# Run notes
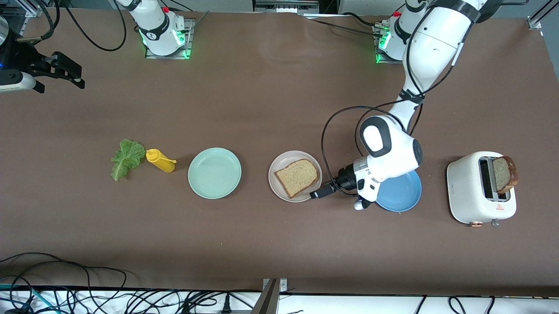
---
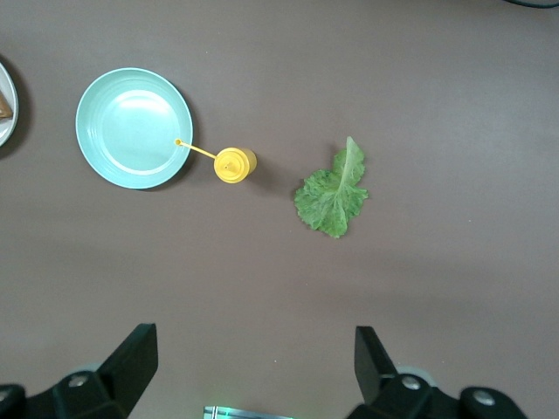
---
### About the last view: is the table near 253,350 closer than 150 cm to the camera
yep

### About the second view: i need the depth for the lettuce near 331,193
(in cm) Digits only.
58.6

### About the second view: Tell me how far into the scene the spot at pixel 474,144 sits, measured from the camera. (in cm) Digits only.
58.0

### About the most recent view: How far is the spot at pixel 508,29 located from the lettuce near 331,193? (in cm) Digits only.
39.3

